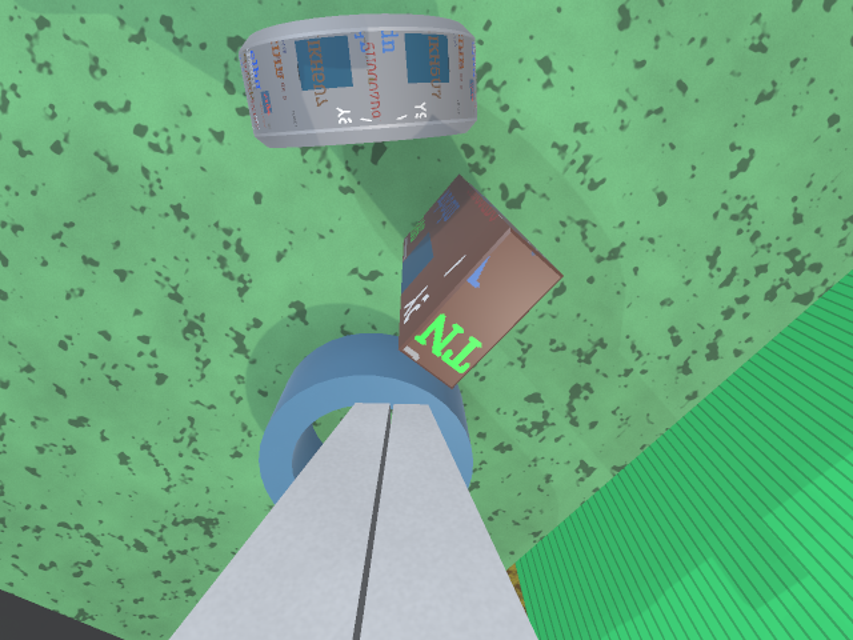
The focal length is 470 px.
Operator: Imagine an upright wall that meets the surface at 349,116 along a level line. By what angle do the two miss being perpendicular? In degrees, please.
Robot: 1 deg
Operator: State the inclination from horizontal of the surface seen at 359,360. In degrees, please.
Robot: 90 deg
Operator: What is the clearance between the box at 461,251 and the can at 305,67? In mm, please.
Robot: 20 mm
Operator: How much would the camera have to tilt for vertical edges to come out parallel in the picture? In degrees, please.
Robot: 67 deg
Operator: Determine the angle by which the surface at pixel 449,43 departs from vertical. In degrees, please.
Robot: 43 deg
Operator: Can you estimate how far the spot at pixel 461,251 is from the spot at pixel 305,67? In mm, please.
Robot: 72 mm
